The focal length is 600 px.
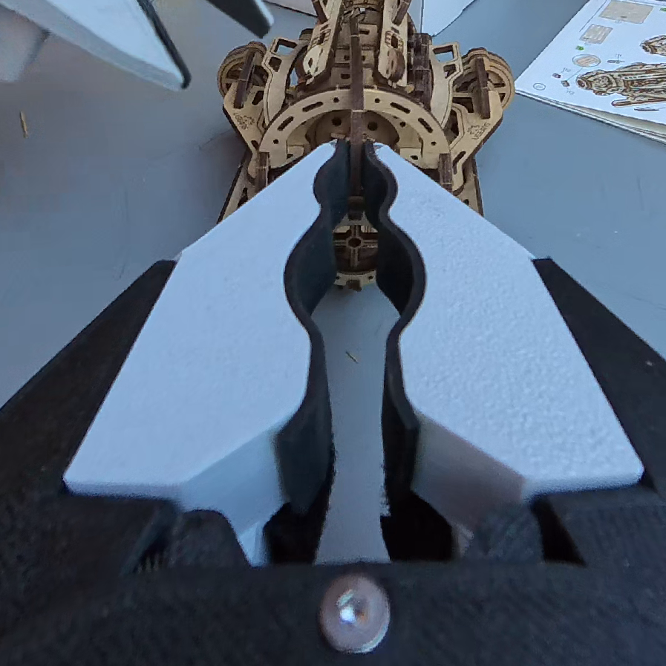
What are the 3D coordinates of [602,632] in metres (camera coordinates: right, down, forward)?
(0.022, 0.023, 0.055)

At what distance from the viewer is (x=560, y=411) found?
0.074 m

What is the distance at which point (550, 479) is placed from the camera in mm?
69

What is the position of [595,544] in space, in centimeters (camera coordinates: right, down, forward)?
(2.6, 2.0, 6.4)

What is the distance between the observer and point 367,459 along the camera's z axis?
0.605ft

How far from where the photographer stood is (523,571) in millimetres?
58

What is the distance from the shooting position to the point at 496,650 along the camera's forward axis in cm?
5.4

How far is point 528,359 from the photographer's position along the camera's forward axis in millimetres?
80

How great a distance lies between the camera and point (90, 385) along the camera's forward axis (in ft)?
0.263

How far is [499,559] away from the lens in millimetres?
62

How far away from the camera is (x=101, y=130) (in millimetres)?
279
